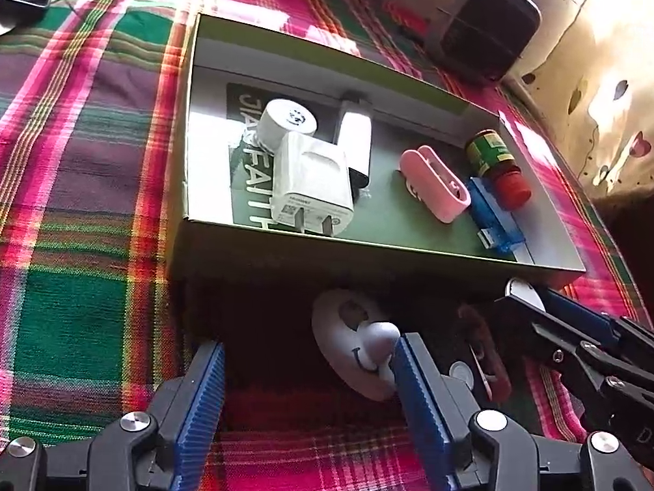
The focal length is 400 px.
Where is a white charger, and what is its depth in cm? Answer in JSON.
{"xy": [311, 198], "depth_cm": 16.1}
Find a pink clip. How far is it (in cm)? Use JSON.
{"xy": [431, 181], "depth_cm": 22.4}
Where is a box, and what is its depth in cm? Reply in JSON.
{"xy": [224, 234], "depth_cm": 11.8}
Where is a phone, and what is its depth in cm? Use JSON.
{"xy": [22, 7], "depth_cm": 17.2}
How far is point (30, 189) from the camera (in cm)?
13.1
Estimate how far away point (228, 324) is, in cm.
13.9
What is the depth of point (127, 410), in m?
0.11
